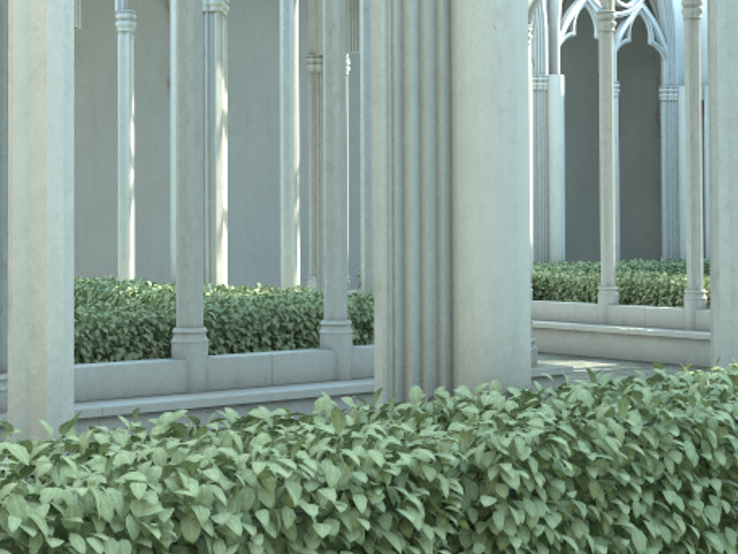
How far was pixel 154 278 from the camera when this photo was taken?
24.2m

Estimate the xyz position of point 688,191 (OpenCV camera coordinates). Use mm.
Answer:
(3553, -956, 15956)

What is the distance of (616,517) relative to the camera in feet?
14.2

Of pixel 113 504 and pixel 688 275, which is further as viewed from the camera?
pixel 688 275

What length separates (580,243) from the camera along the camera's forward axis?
3069 centimetres

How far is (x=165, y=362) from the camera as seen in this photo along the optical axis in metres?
9.82

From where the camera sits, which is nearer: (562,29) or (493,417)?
(493,417)

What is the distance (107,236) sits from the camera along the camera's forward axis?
23674 millimetres

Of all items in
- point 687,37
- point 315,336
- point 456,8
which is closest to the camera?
point 456,8

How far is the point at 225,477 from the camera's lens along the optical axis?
11.6 ft

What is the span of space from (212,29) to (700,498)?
11.4 metres

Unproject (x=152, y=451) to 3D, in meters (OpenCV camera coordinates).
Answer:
(-0.58, 0.47, 3.89)

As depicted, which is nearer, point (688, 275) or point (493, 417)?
point (493, 417)

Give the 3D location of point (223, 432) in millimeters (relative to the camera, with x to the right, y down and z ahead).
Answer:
(-432, 459, 4282)

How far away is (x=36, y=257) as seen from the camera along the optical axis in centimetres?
427

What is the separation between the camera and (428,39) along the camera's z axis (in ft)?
16.8

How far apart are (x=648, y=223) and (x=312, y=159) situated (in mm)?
13042

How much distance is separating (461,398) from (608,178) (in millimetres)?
12511

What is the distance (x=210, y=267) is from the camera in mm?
15219

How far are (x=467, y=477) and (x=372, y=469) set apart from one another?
43 cm

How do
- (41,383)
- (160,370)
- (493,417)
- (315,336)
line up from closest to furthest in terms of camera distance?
1. (41,383)
2. (493,417)
3. (160,370)
4. (315,336)

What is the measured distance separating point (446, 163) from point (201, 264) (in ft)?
16.8

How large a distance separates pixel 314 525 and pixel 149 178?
2099 cm
